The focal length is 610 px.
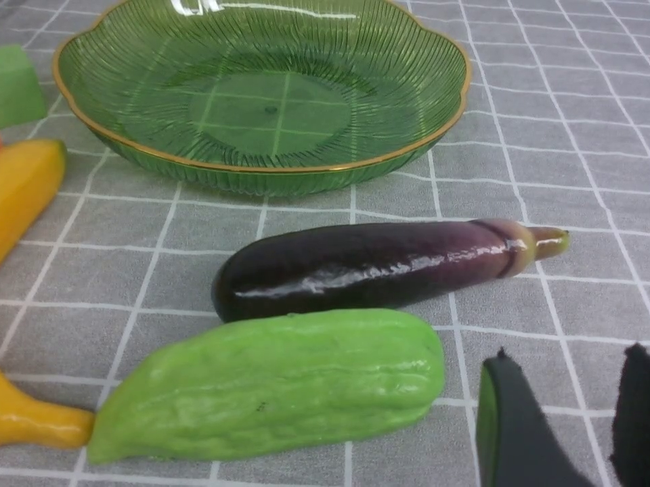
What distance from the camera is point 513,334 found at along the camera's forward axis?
0.276 m

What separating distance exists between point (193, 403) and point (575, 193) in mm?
261

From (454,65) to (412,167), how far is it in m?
0.073

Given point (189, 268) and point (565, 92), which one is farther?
point (565, 92)

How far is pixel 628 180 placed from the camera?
37.1 cm

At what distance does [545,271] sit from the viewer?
30.8 cm

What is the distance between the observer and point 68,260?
0.297m

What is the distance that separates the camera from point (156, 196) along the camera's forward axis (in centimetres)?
33.6

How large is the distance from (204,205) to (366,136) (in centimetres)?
11.8

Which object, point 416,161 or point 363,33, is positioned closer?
point 416,161

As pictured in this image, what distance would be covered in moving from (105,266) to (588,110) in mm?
338

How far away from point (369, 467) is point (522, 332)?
10.0 cm

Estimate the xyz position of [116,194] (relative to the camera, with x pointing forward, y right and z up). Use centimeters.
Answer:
(33.6, -11.3, 2.7)

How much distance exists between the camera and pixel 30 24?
0.485m

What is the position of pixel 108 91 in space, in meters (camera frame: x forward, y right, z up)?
(0.384, -0.134, 0.094)

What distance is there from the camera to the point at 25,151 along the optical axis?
0.307m

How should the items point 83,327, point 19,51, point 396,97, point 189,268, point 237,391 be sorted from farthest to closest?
1. point 396,97
2. point 19,51
3. point 189,268
4. point 83,327
5. point 237,391

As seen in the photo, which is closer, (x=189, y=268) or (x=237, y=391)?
(x=237, y=391)

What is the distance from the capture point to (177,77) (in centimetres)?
43.0

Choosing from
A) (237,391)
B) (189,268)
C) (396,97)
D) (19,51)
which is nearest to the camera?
(237,391)

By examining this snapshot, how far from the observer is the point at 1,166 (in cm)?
29.4

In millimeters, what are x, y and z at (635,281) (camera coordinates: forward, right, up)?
(306, 155, -19)

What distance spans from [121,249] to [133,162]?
52 mm
